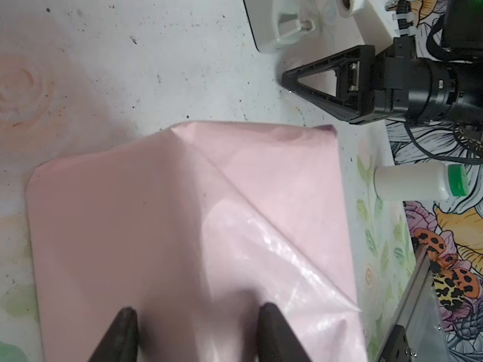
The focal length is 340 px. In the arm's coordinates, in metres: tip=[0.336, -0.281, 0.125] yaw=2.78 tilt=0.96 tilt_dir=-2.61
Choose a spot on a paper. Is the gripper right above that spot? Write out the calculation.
Paper: at (187, 220)
Spot straight below the gripper: (195, 329)
Gap right in the picture: about -0.015 m
Gap up in the picture: about 0.029 m
Picture right, in the arm's axes = (cos(yaw), sin(yaw)) = (cos(2.78), sin(2.78)) = (-0.935, 0.354)
Picture up, in the arm's axes = (-sin(yaw), cos(yaw)) = (-0.354, -0.935)
Move = gap right * picture right + gap up * picture up = -0.015 * (-0.935, 0.354) + 0.029 * (-0.354, -0.935) = (0.004, -0.032) m
Target = tip + move = (0.336, -0.281) + (0.004, -0.032) = (0.340, -0.313) m
Distance to move = sqrt(0.004^2 + (-0.032)^2) = 0.032 m
Lined up (within 0.02 m)? 0.032 >= 0.02, so no
